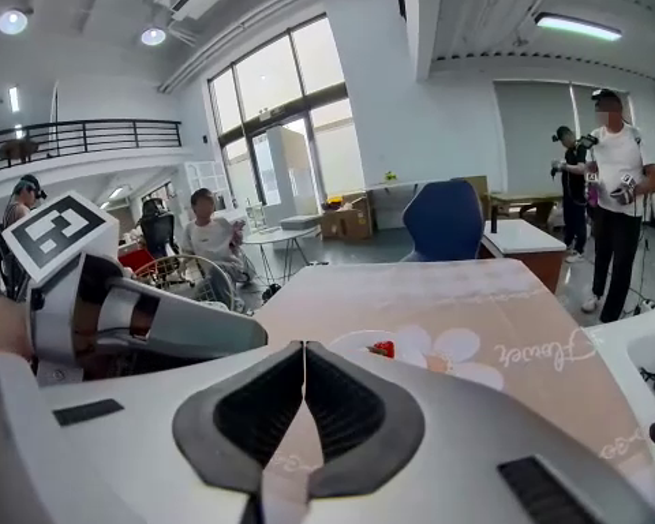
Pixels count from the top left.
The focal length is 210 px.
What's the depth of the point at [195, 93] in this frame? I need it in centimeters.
356.0 cm

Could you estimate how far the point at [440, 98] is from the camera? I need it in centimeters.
242.8 cm

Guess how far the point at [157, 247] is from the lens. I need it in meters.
1.935 m

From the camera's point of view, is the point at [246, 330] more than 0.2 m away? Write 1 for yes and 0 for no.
0

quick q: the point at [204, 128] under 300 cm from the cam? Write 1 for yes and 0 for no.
0

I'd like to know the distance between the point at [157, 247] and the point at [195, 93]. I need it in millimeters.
4600 mm

